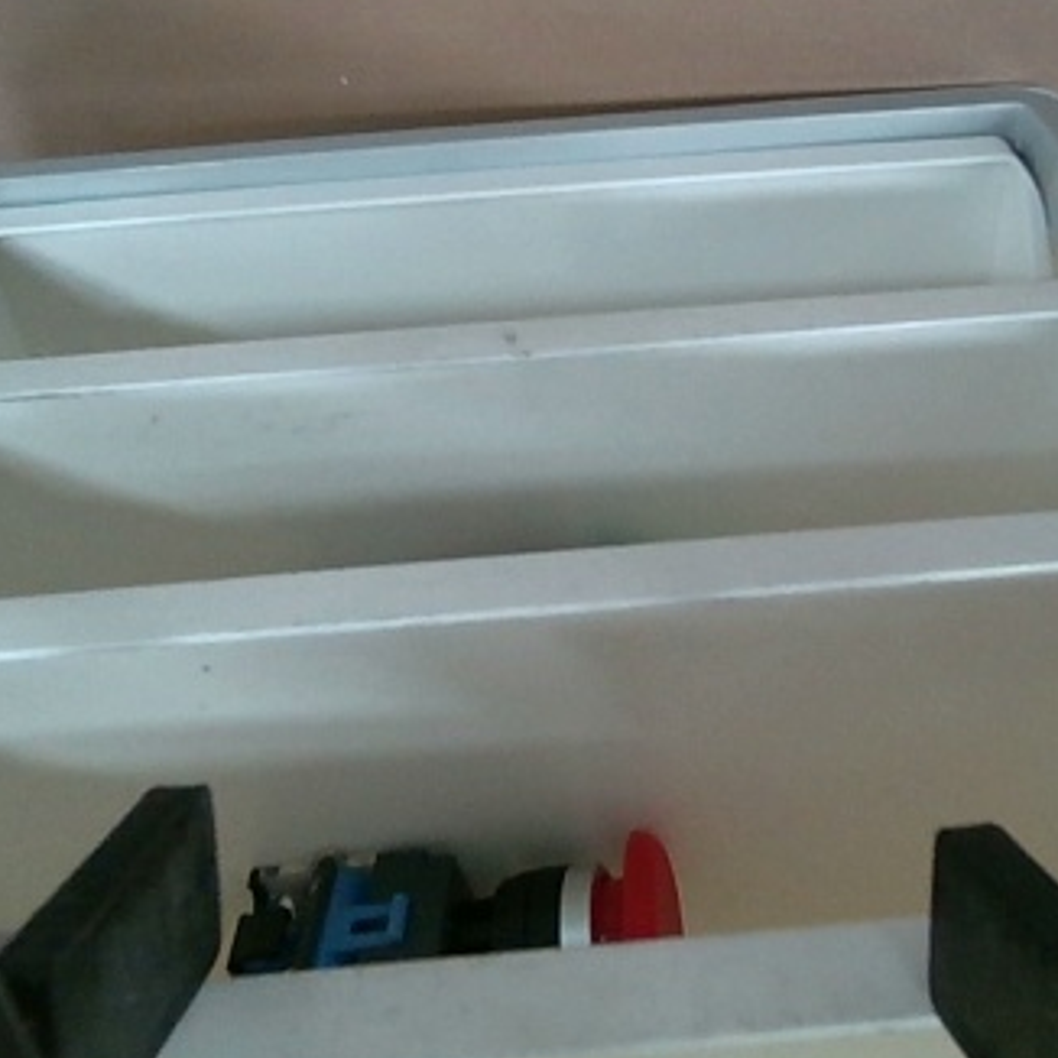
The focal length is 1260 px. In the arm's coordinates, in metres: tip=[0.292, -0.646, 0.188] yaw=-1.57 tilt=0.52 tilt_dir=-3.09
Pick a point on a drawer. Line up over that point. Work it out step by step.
Drawer: at (595, 1023)
Going straight down, the gripper lands at: (587, 862)
Error right in the picture ≈ 0.002 m
Error up in the picture ≈ 0.002 m
Picture right, in the arm's axes = (cos(yaw), sin(yaw)) = (cos(-1.57), sin(-1.57)) = (0.001, -1.000)
Picture up, in the arm's axes = (-sin(yaw), cos(yaw)) = (1.000, 0.001)
Move = error right × picture right + error up × picture up = 0.002 × (0.001, -1.000) + 0.002 × (1.000, 0.001) = (0.002, -0.002) m
Target = tip + move = (0.292, -0.646) + (0.002, -0.002) = (0.294, -0.648) m
Distance to move = √(0.002² + (-0.002)²) = 0.003 m
Already lined up (within 0.02 m)? 0.003 < 0.02, so yes
